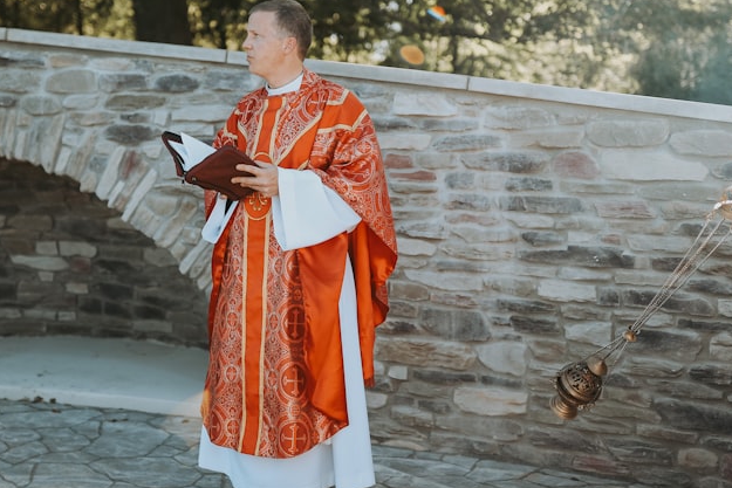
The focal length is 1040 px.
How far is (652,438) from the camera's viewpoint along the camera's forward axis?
4202 millimetres

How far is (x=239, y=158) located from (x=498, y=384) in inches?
71.0

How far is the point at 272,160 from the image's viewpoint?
11.0 feet

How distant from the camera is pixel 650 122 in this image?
4098 mm

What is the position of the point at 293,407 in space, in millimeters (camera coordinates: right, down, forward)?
(-230, 517, 3287)

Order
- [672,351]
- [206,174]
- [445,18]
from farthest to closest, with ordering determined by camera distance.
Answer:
1. [445,18]
2. [672,351]
3. [206,174]

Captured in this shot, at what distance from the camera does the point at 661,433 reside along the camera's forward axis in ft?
13.7

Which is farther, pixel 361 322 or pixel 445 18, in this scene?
pixel 445 18

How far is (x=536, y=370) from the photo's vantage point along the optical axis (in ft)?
14.3

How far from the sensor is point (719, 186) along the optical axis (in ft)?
13.2

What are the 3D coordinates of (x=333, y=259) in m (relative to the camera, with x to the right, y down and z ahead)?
(-0.11, 0.05, 3.32)

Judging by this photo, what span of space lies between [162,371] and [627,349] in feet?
8.52

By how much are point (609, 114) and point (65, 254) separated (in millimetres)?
3587

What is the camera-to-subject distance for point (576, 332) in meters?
4.28

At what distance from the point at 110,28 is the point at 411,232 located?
278 inches

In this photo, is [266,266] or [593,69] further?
[593,69]

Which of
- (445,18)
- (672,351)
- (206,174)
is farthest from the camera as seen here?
(445,18)

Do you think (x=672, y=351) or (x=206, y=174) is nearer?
(x=206, y=174)

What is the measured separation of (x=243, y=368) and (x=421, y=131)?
1.54 metres

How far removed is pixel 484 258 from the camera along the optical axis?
14.5 ft

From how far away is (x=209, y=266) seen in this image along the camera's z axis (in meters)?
4.79

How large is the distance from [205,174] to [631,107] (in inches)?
72.4

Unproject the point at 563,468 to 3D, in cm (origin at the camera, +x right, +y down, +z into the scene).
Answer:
(82, 93, 437)
